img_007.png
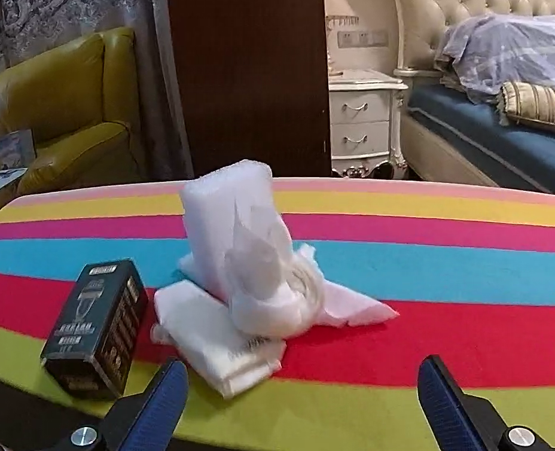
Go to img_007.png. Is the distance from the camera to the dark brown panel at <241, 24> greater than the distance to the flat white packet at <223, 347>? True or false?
true
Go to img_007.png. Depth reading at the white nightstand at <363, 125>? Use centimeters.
about 150.4cm
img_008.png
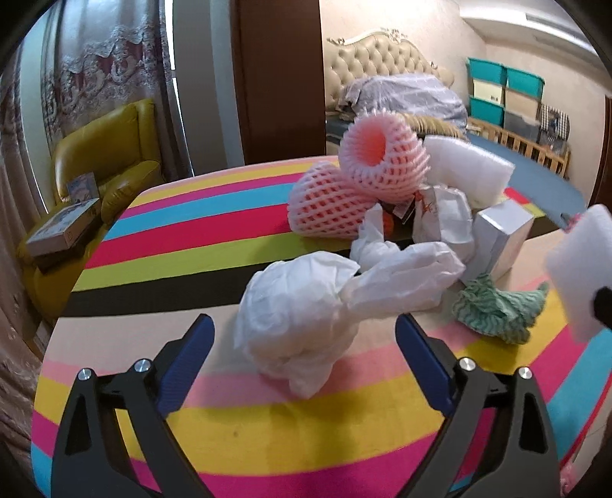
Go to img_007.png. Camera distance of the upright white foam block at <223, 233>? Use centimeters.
about 20.8cm
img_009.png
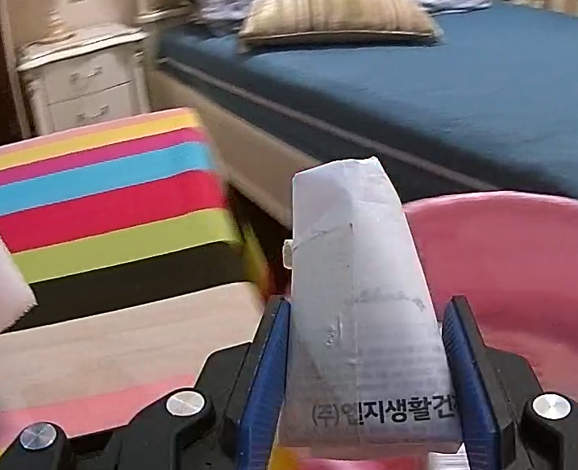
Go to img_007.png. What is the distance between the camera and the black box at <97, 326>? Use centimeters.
about 17.4cm
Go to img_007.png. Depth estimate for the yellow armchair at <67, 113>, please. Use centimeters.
about 131.5cm
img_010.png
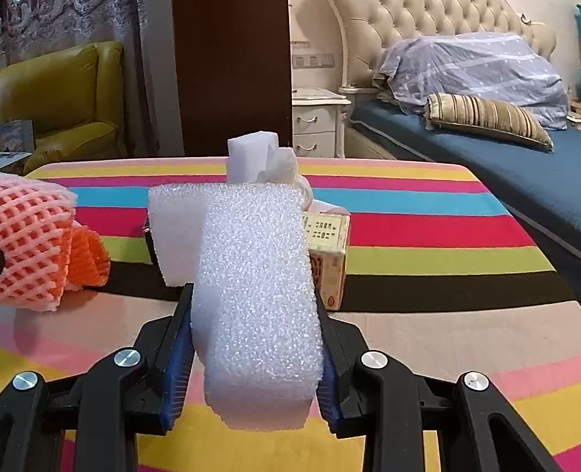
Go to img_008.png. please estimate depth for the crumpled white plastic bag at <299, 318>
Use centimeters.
about 10.6cm
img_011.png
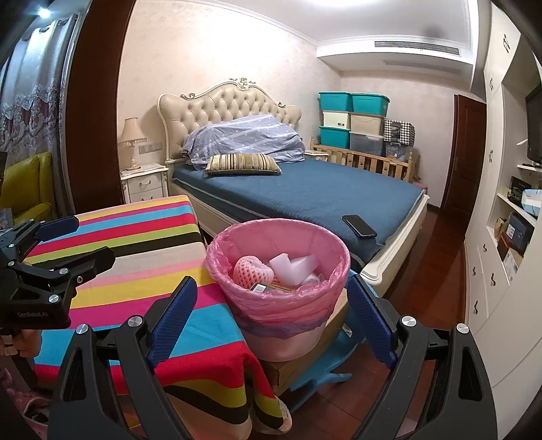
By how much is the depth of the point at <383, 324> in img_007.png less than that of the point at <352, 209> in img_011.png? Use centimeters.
72.1cm
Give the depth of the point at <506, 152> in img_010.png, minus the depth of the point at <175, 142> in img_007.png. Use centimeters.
-69.2cm
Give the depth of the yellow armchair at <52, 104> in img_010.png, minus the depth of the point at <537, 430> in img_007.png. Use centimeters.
113.1cm
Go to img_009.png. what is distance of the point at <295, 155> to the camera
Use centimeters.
about 117.2cm
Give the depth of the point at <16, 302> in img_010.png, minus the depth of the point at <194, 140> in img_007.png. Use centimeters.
-53.2cm
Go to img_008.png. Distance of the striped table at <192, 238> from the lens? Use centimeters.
about 26.4cm
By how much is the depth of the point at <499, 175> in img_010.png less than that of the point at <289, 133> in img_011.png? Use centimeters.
122.4cm
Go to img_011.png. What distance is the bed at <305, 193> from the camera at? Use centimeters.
about 111.9cm
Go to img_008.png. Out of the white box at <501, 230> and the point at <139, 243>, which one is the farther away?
the point at <139, 243>
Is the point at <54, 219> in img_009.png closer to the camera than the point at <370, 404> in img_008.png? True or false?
false
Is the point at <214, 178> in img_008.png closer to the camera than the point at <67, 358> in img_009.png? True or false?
false
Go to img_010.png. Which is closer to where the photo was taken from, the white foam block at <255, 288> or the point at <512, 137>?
the white foam block at <255, 288>
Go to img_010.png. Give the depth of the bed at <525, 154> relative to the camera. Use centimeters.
about 101.4cm
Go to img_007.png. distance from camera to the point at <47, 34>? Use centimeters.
about 144.2cm
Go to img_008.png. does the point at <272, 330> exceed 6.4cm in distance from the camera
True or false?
true
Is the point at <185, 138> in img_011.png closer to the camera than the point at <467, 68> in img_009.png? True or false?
false
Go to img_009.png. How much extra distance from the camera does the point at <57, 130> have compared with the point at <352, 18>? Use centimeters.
about 33.0cm
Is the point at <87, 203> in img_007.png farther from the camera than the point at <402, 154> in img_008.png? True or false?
true
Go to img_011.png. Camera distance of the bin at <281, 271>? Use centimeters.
about 38.2cm
